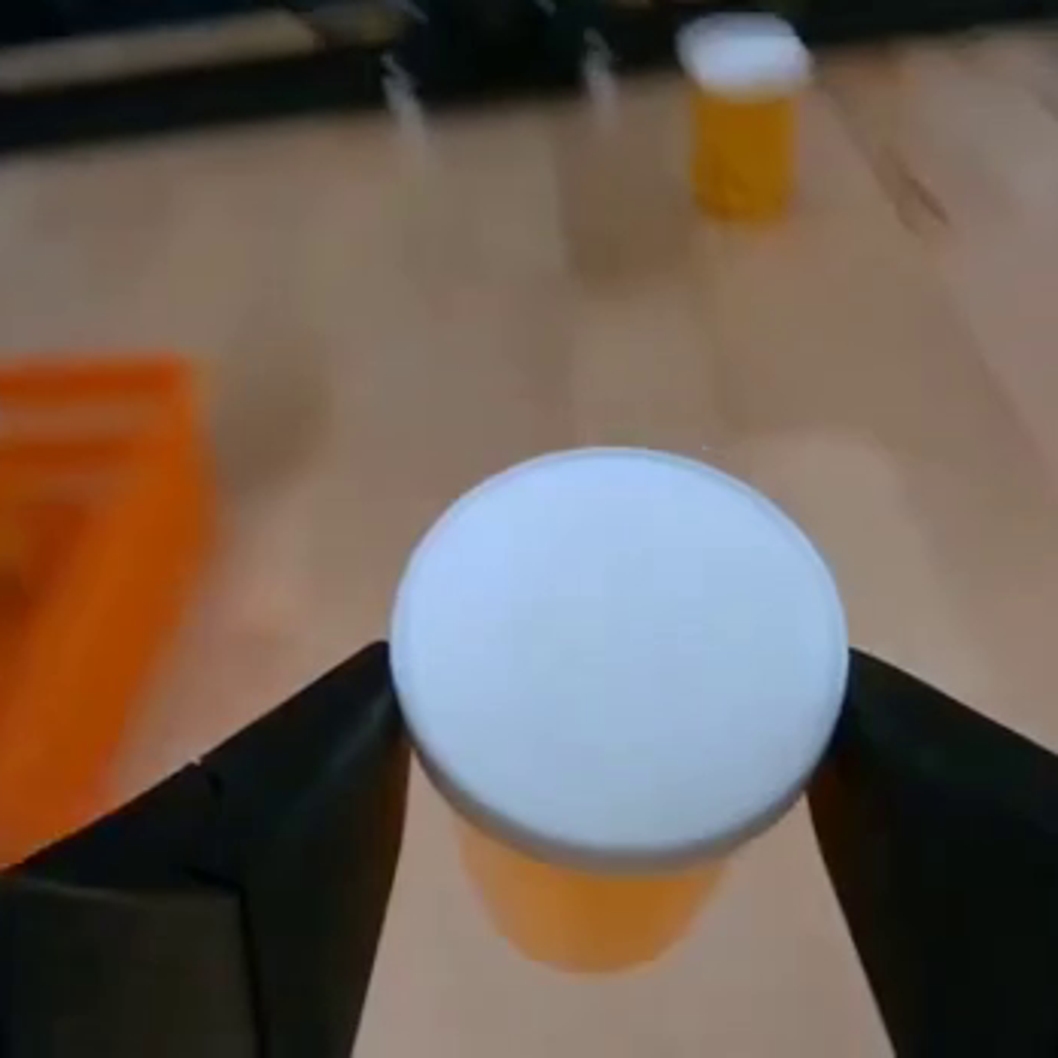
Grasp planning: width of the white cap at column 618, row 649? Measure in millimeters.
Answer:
46 mm
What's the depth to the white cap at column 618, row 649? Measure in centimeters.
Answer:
10 cm
